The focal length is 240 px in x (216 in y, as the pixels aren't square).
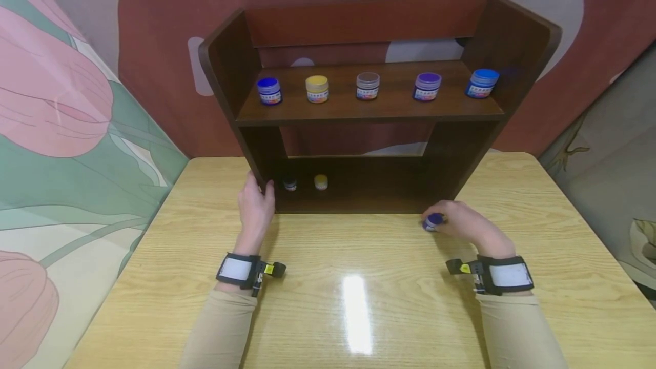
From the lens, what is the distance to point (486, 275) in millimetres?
371

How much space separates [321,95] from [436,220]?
36.1 cm

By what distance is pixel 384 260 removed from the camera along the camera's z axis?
49.1 cm

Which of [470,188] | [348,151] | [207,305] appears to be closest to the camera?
[207,305]

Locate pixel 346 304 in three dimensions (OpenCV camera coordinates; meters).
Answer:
(0.038, 0.243, 0.442)

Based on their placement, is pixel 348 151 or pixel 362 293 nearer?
pixel 362 293

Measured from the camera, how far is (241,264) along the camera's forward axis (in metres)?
0.401

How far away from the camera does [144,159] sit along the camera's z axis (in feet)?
1.934

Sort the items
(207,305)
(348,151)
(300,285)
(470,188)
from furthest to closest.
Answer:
(348,151)
(470,188)
(300,285)
(207,305)

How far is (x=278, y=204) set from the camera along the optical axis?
0.598 m

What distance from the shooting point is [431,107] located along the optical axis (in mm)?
360

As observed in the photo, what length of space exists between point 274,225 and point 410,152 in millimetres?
446

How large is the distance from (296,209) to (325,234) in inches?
4.18

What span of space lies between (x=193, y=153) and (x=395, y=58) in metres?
0.622

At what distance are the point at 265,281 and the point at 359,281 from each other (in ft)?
0.606

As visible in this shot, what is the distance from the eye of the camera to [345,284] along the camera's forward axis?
465mm

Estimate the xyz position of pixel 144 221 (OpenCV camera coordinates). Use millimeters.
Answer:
(-443, 99, 590)

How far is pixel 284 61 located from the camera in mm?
484

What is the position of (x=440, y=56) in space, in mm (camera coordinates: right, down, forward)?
(220, -273, 463)

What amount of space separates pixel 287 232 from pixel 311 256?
85mm

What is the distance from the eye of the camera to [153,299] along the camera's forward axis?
0.477m

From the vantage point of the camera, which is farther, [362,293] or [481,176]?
[481,176]

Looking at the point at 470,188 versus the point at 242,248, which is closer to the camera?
the point at 242,248
